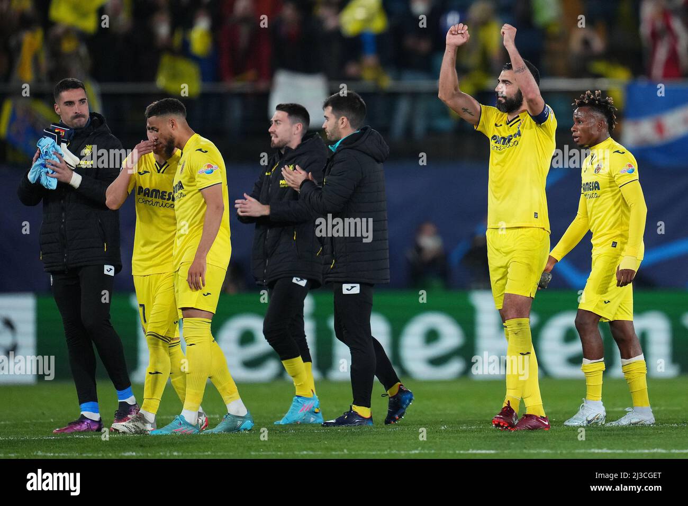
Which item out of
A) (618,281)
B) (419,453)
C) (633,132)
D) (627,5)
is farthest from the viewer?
(627,5)

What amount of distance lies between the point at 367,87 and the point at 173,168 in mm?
6981

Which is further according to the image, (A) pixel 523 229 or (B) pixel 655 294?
(B) pixel 655 294

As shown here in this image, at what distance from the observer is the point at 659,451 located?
6.21 metres

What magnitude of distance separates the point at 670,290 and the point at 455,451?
25.2 feet

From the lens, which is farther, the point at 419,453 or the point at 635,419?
the point at 635,419

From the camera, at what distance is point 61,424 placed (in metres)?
8.16

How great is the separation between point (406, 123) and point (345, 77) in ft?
3.92

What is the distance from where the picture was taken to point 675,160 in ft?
45.6

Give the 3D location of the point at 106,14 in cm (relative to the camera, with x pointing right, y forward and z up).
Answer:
(-360, 1554, 362)

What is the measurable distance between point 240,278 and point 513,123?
7130mm

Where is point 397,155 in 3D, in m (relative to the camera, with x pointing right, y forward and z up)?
(0.74, 14.31, 1.36)

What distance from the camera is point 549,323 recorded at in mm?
12539

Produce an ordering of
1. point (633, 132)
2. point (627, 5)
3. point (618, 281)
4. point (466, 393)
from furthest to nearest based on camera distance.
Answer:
point (627, 5) → point (633, 132) → point (466, 393) → point (618, 281)

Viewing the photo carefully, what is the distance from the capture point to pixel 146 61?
594 inches

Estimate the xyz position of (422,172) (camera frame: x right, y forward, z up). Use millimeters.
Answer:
(1070, 13945, 1099)

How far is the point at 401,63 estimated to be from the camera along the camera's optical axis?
51.0 ft

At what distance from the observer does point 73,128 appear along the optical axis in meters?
7.87

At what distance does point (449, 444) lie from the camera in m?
6.55

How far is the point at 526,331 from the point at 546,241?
672 mm

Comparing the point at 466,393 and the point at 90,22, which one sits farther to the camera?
the point at 90,22

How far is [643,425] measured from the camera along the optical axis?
7.53 meters

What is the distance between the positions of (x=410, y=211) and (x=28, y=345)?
5.24 m
